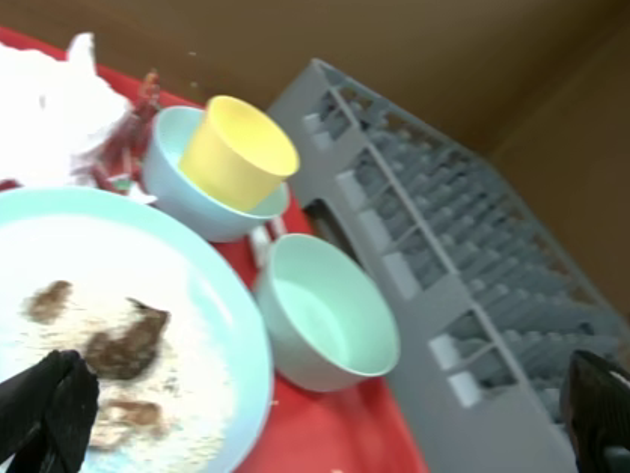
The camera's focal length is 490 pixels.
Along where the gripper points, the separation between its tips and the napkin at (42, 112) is 24.1 centimeters.
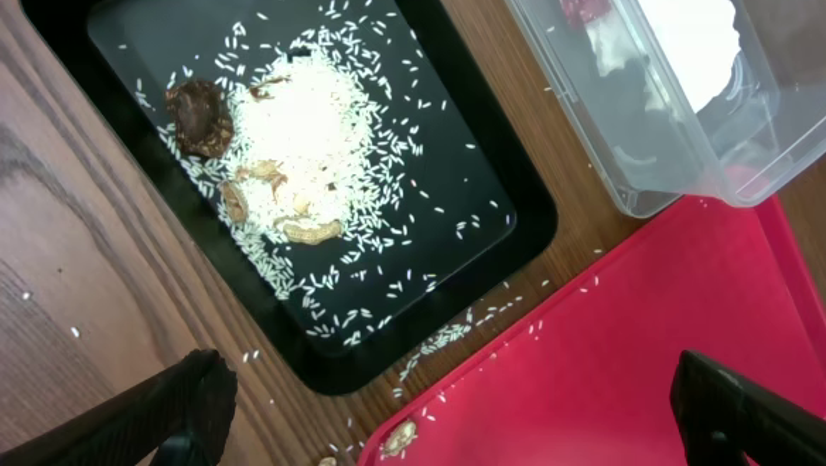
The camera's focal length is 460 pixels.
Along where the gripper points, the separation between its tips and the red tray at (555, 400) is 17.9 centimeters.
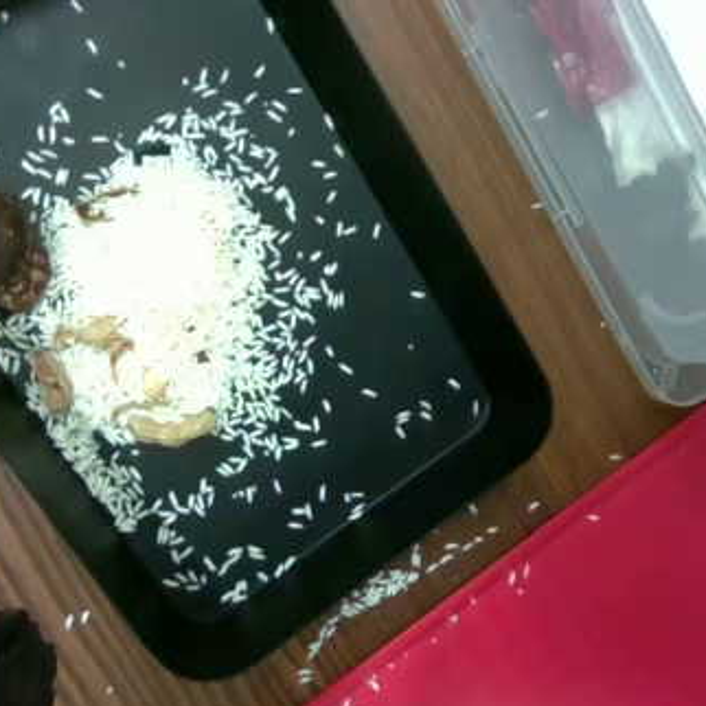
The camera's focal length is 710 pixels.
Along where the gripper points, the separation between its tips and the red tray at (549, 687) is 17.9 centimeters.
